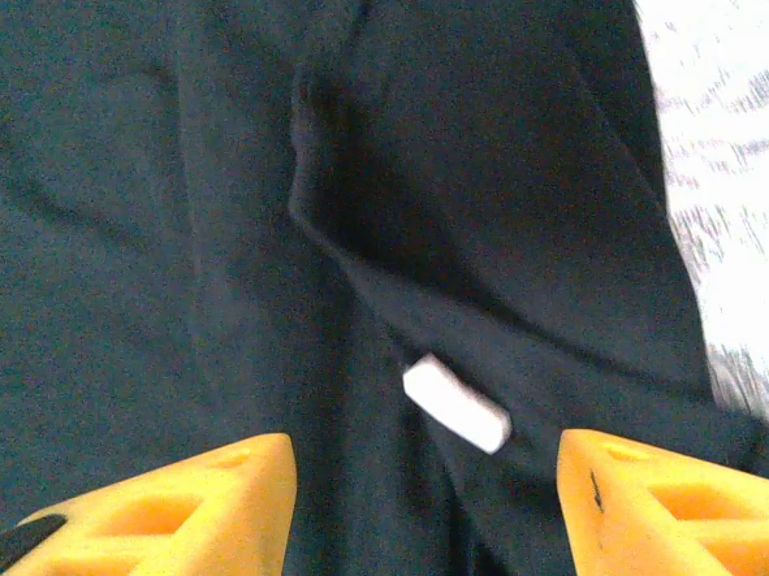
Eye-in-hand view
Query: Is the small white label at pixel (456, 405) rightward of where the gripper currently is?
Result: yes
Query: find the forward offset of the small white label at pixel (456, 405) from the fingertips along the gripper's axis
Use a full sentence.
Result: In the pointing direction, the distance still to close between the jaws and the small white label at pixel (456, 405) is 5.3 centimetres.
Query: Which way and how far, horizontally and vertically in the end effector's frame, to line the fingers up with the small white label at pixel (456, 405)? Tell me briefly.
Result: Shift 1.0 centimetres to the right and 3.3 centimetres down.
